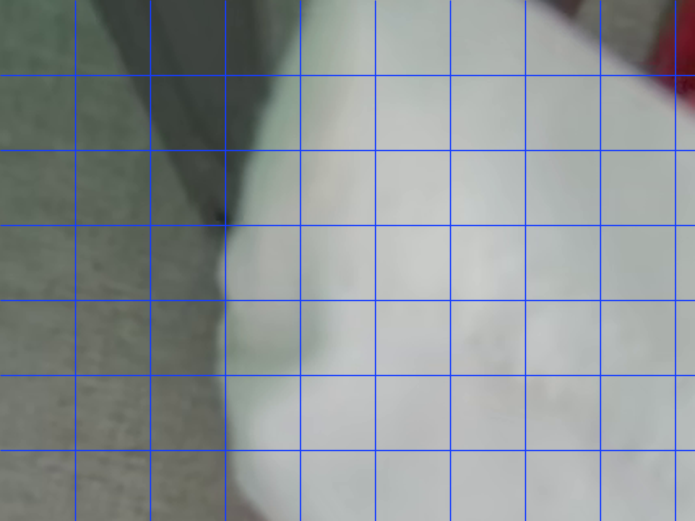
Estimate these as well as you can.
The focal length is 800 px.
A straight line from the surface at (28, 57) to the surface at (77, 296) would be 0.028 m long.
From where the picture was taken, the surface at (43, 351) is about 0.099 m away.
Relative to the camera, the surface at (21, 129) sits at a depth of 0.096 m.
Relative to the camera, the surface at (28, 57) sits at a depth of 0.095 m.
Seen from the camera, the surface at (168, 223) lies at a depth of 0.100 m.
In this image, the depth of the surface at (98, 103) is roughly 0.097 m.
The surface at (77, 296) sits 0.099 m from the camera.
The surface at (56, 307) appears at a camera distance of 0.099 m.
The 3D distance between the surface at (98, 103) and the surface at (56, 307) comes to 0.025 m.
